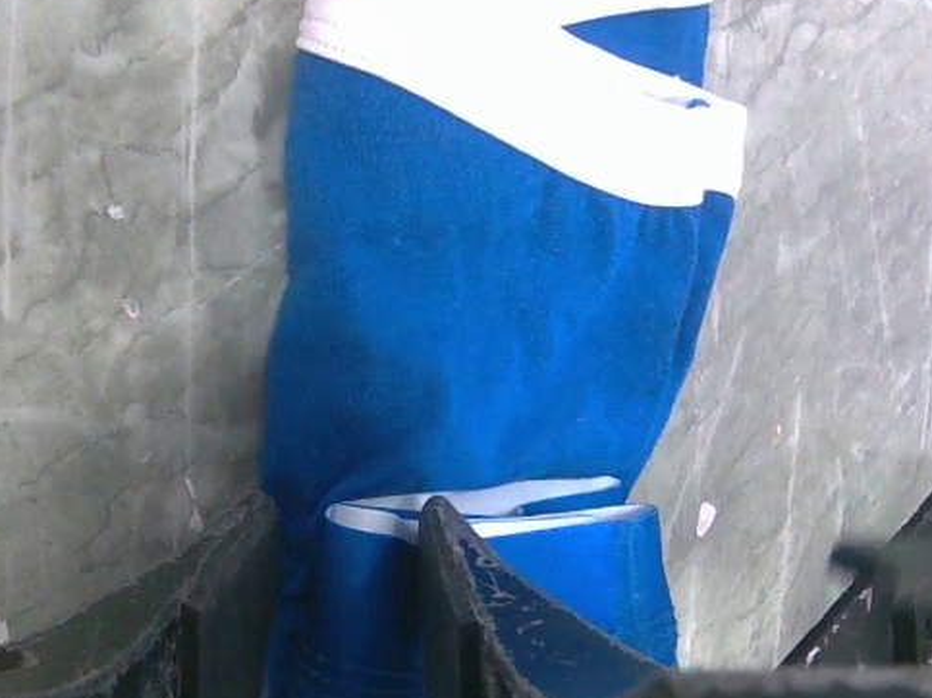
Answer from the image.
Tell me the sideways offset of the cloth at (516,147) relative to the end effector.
right 31 mm
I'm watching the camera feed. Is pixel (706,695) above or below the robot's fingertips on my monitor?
below
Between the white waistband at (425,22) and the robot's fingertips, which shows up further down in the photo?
the robot's fingertips
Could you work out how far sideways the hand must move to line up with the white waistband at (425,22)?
right 14 mm
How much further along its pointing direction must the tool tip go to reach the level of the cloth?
about 49 mm
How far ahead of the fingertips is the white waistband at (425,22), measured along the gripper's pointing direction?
about 60 mm
